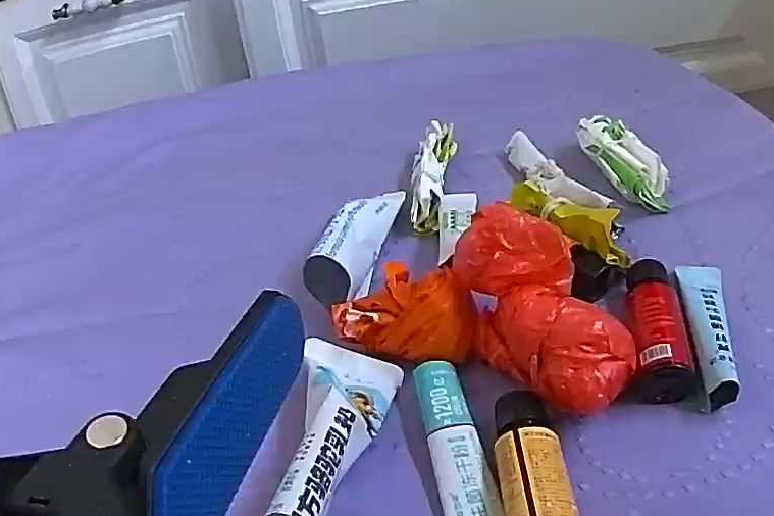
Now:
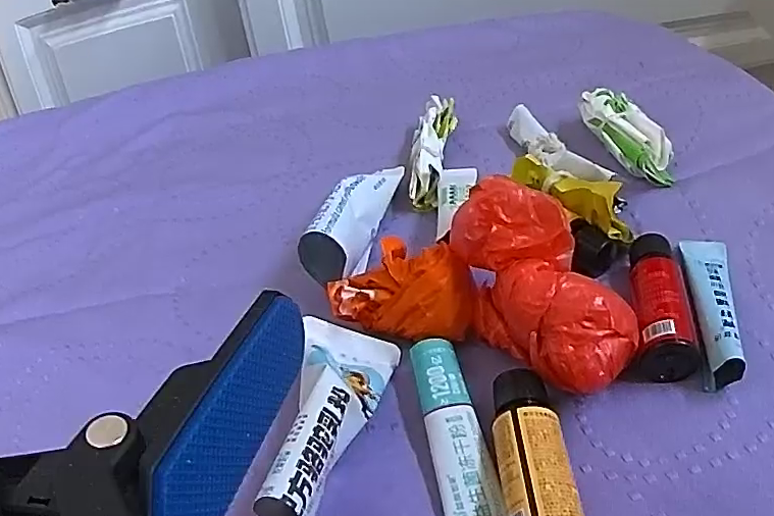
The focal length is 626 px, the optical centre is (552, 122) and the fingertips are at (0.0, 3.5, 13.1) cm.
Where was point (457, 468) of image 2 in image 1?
[460, 486]
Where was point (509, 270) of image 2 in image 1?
[510, 295]
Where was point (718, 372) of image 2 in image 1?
[713, 394]
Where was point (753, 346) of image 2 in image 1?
[747, 368]
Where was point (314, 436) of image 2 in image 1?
[321, 455]
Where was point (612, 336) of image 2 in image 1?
[610, 359]
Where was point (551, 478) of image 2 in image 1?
[551, 495]
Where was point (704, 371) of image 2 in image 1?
[699, 393]
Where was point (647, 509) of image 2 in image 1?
out of view
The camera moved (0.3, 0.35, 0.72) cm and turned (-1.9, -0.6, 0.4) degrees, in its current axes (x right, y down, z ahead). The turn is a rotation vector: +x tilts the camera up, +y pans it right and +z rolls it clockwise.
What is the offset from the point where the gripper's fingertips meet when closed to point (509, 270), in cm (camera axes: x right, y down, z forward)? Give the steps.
In image 1: (510, 295)
Lens distortion: small
Without the rotation = (510, 295) rotated by (1.9, 0.6, -0.4) degrees = (518, 273)
Shift in x = 518 - 509 = 9 px, too small to triangulate
Depth: about 22.5 cm
Right of the camera = (x - centre x) * depth / focal length = (509 - 552) * 22.5 / 626 = -1.5 cm
Down from the camera = (y - centre y) * depth / focal length = (270 - 122) * 22.5 / 626 = 5.3 cm
From the fingertips = (right, down, depth) - fingertips = (-1.5, 5.3, 22.5) - (0.0, 3.5, 13.1) = (-1.5, 1.8, 9.4) cm
Is that point where the fingertips would close? no
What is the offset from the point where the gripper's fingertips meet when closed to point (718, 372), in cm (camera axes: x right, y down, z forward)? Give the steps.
In image 1: (713, 394)
Lens distortion: too large to triangulate
Depth: about 21.1 cm
Right of the camera: about 6.1 cm
Down from the camera: about 9.2 cm
From the fingertips = (right, down, depth) - fingertips = (6.1, 9.2, 21.1) - (0.0, 3.5, 13.1) = (6.1, 5.7, 8.0) cm
Is that point where the fingertips would close? no
